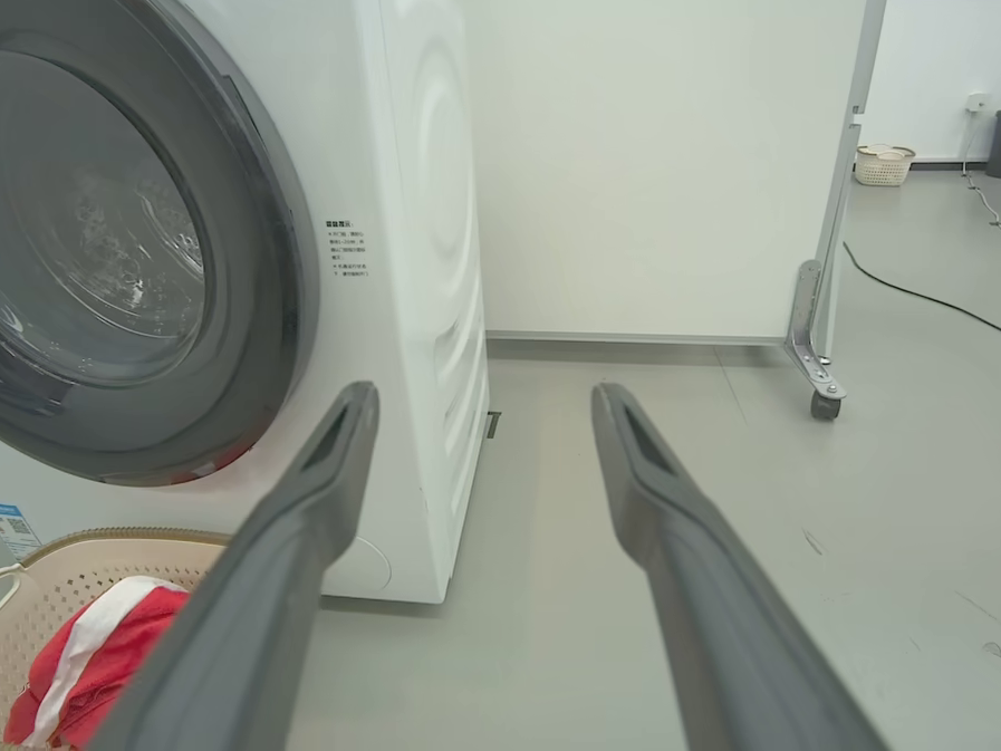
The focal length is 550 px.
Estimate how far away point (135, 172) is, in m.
0.42
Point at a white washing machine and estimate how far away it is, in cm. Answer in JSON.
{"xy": [137, 152], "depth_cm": 40.4}
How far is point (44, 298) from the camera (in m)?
0.53
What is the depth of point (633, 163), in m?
0.87
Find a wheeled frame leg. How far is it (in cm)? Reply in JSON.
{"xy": [812, 364], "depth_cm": 89.8}
